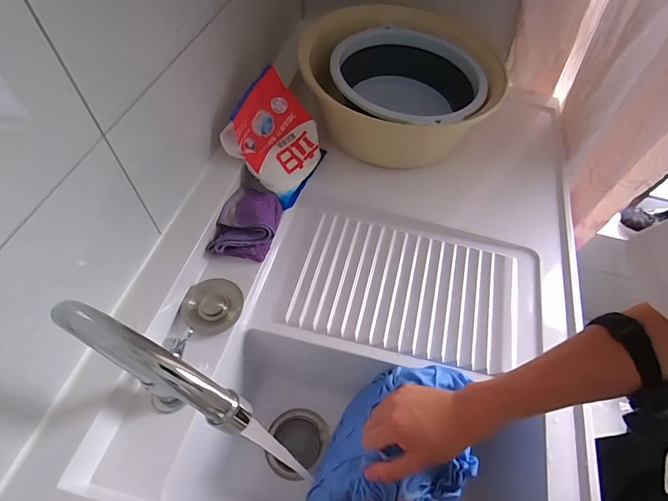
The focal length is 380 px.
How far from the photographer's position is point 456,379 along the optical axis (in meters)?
0.475

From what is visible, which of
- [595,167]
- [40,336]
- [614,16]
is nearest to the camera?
[40,336]

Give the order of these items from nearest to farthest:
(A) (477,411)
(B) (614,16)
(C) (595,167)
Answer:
1. (A) (477,411)
2. (B) (614,16)
3. (C) (595,167)

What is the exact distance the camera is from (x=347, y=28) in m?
0.771

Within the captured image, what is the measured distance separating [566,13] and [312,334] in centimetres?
76.4

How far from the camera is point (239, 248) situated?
579mm

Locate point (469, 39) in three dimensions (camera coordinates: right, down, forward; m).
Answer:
(0.261, -0.404, 0.716)

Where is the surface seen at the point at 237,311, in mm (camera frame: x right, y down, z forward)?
(-143, 90, 566)

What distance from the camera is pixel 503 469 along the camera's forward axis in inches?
25.39

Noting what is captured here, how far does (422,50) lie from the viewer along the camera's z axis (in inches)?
30.83

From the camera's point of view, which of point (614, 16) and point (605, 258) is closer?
point (614, 16)

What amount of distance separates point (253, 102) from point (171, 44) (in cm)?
79.8

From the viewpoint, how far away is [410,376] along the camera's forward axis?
459 millimetres

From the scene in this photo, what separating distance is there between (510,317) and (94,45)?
4.388 ft

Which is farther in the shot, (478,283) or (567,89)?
(567,89)

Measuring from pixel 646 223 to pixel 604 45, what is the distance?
27.38 inches

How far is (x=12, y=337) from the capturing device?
48.4cm

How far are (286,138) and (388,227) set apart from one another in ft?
0.773

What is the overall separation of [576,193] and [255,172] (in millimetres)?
704

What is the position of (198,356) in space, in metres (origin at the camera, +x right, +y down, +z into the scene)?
(-0.208, 0.163, 0.592)

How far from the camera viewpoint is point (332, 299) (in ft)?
1.945

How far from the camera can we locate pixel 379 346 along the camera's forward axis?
1.806 ft
